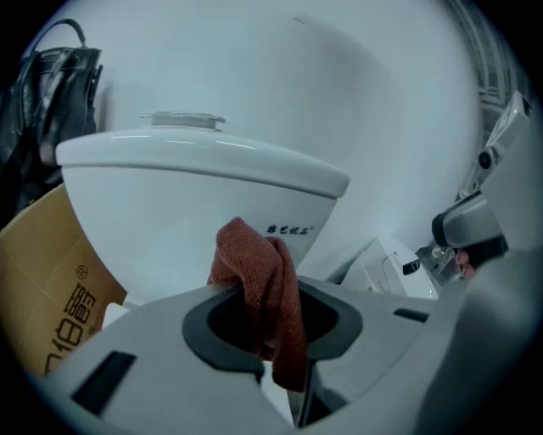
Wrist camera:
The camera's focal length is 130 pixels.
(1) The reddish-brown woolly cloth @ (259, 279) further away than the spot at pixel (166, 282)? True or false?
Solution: False
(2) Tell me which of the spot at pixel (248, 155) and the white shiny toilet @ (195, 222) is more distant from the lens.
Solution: The white shiny toilet @ (195, 222) is farther.
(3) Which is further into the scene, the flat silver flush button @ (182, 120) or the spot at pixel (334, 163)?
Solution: Farther: the spot at pixel (334, 163)
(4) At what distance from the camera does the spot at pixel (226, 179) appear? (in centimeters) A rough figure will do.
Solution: Its depth is about 9 cm.
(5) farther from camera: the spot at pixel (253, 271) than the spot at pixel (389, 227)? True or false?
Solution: False
